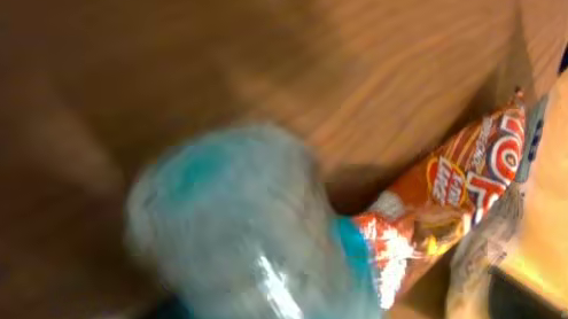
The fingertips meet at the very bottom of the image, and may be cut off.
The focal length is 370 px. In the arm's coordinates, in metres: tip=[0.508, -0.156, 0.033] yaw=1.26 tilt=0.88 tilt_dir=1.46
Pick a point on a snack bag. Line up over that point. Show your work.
Snack bag: pixel (549, 235)
Where the gripper would land: (336, 303)
Offset right in the image ≈ 0.176 m
Offset up in the image ≈ -0.041 m, after correcting for the viewing angle (in raw pixels, the point is above the landing spot)
Image right, in the arm's axes = (cos(yaw), sin(yaw)) = (cos(1.26), sin(1.26)) = (0.306, 0.952)
Image up, in the arm's axes = (-sin(yaw), cos(yaw)) = (-0.952, 0.306)
Move = offset right · image right + offset up · image up = 0.176 · (0.306, 0.952) + (-0.041) · (-0.952, 0.306) = (0.093, 0.155) m
Target = tip + move = (0.508, -0.156) + (0.093, 0.155) = (0.601, -0.001) m
Distance to move = √(0.093² + 0.155²) = 0.181 m
Lined up before moving (within 0.02 m)? 0.181 ≥ 0.02, so no
